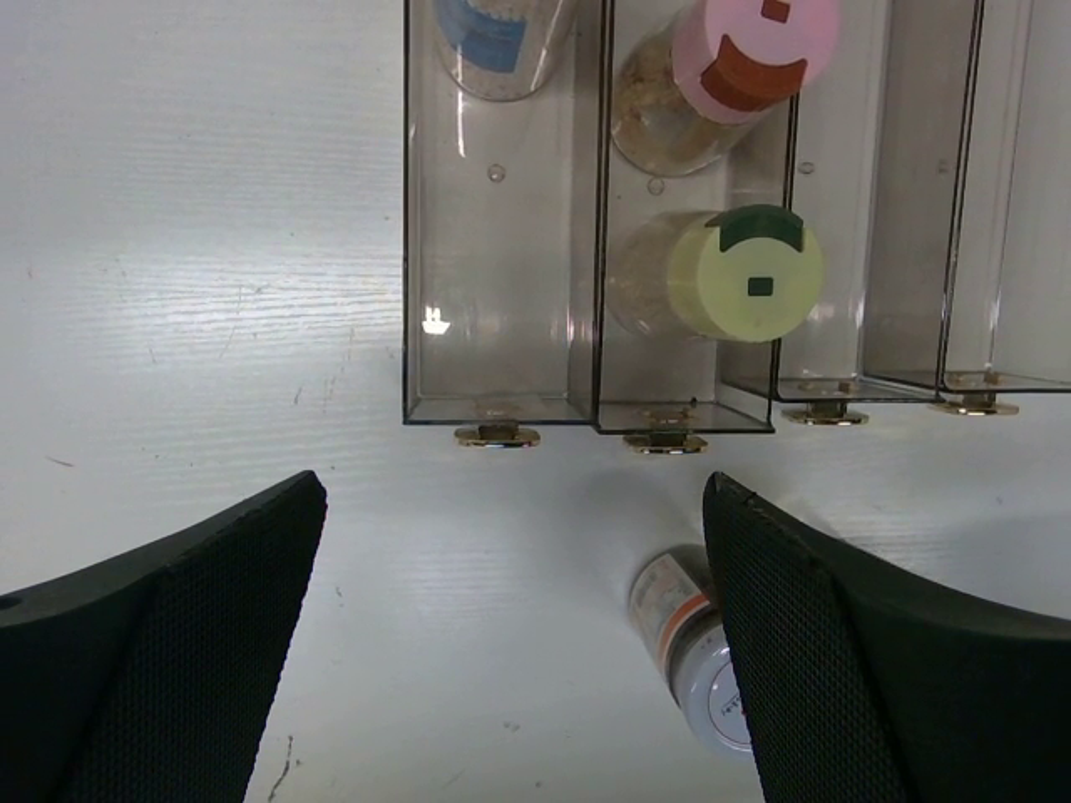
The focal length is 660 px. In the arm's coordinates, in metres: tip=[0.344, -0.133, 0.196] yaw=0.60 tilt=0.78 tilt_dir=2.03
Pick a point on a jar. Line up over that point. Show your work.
Jar: pixel (696, 84)
Spot straight below the gripper: (476, 407)
Error right in the image ≈ 0.074 m
Error up in the image ≈ 0.121 m
Image right, in the arm's axes = (cos(yaw), sin(yaw)) = (cos(0.60), sin(0.60)) = (0.825, 0.565)
Image up, in the arm's axes = (-sin(yaw), cos(yaw)) = (-0.565, 0.825)
Move = error right · image right + error up · image up = 0.074 · (0.825, 0.565) + 0.121 · (-0.565, 0.825) = (-0.007, 0.142) m
Target = tip + move = (0.344, -0.133) + (-0.007, 0.142) = (0.337, 0.009) m
Length of the move = √((-0.007)² + 0.142²) = 0.142 m
Lined up already (within 0.02 m)? 0.142 ≥ 0.02, so no
